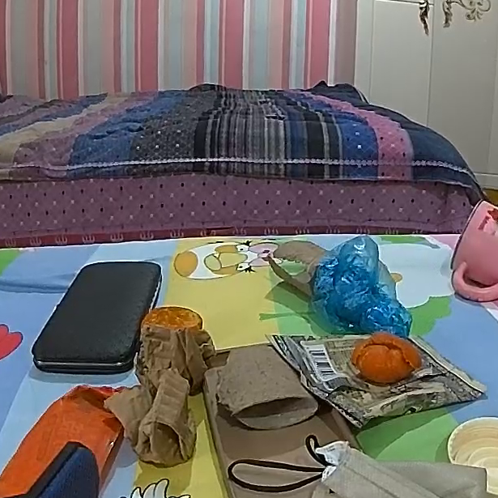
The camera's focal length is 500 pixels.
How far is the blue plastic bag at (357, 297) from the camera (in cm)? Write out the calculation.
Physical size ≈ 6.7 cm
Endpoints: (318, 316), (392, 281)
Apparent size = √((392 − 318)² + (316 − 281)²) = 82 px
Distance = focal length × physical size / apparent size = 500 × 6.7 / 82 = 40.9 cm
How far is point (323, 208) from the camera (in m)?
1.18
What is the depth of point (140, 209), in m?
1.14
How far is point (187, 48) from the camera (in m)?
2.70
